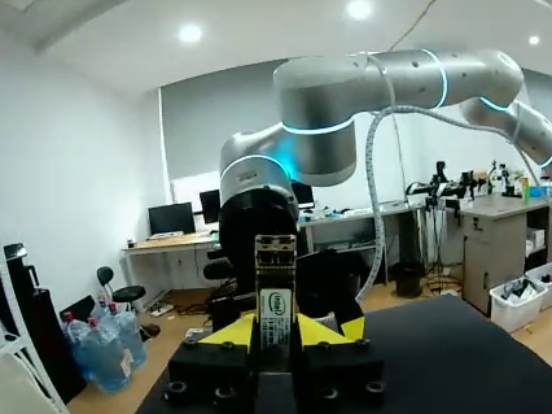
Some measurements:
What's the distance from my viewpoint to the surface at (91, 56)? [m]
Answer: About 1.790 m
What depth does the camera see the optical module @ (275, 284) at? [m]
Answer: About 0.106 m
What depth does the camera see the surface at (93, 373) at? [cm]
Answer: About 123.2 cm
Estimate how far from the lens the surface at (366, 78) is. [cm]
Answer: About 29.4 cm
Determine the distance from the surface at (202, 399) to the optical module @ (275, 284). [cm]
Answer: About 5.3 cm
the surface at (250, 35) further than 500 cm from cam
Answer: No
